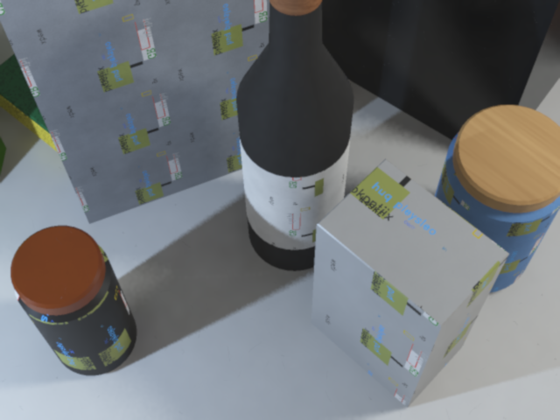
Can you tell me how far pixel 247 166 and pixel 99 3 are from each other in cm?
14.9

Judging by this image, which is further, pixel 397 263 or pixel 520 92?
pixel 520 92

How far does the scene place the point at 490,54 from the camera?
66.0 centimetres

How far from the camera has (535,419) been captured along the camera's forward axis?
0.66m

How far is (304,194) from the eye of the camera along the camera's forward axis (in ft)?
1.99

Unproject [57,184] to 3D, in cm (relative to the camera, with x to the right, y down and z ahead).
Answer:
(-19.0, -2.2, 75.9)

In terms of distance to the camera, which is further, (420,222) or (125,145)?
(125,145)

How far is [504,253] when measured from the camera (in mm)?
535

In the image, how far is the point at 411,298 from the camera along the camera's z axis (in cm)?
52.2

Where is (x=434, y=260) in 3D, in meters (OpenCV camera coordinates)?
(0.093, 0.030, 0.534)

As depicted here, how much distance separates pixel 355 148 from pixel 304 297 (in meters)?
0.15

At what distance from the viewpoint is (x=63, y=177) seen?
76.2cm

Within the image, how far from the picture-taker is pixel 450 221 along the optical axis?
1.791ft

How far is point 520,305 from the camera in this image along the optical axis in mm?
701

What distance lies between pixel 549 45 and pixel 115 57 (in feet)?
1.03

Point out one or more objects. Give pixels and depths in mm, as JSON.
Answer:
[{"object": "box", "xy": [400, 280], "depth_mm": 528}]

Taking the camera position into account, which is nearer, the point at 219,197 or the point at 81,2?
the point at 81,2

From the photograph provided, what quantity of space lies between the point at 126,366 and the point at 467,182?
29.4 centimetres
